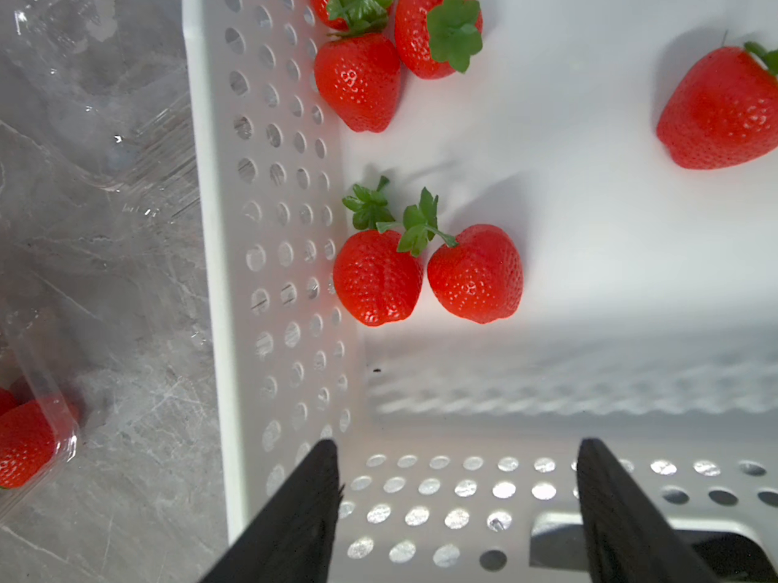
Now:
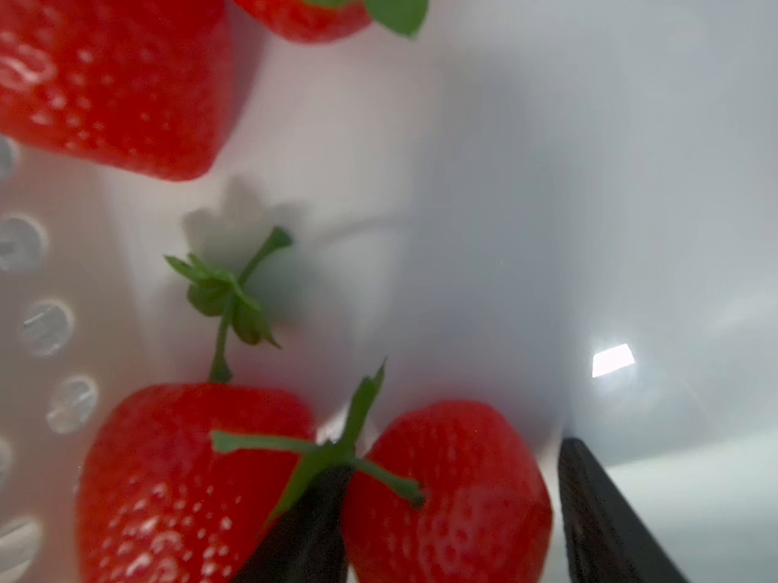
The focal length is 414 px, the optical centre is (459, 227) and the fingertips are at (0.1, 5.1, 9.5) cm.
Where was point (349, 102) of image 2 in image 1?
[441, 103]
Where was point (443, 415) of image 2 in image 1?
[471, 227]
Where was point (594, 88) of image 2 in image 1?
[541, 92]
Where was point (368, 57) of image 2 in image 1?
[449, 86]
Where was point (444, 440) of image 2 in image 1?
[468, 229]
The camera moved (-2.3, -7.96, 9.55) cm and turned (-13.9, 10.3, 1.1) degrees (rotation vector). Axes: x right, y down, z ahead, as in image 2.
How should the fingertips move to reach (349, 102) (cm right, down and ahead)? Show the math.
Same point in image 1: (441, 103)
Lens distortion: small, but non-square pixels can throw off triangulation
Depth by eye ≈ 8.3 cm
Right of the camera ≈ -2.2 cm
Down from the camera ≈ -2.3 cm
From the fingertips = (right, down, depth) - fingertips = (-2.2, -2.3, 8.3) - (0.1, 5.1, 9.5) = (-2.3, -7.4, -1.2) cm
Between the fingers? no
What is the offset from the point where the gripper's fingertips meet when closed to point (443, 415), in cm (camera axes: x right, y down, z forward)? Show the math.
Same point in image 1: (471, 227)
Lens distortion: small
Without the rotation = (471, 227) rotated by (13.9, -10.3, -1.1) degrees = (394, 124)
Disparity in y = 124 - 415 = -291 px
Pixels from centre = 124 - 227 = -103 px
Depth = (focal length * move down - pixels from centre * move ahead) / disparity = (414 * (-7.96) - (-103) * 9.55) / (-291) = (-3295.44 - (-983.65)) / (-291) = -2311.79 / (-291) = 7.9 cm
Right of the camera ≈ -0.3 cm
Down from the camera ≈ 3.4 cm
From the fingertips = (right, down, depth) - fingertips = (-0.3, 3.4, 7.9) - (0.1, 5.1, 9.5) = (-0.4, -1.7, -1.6) cm
Between the fingers? no
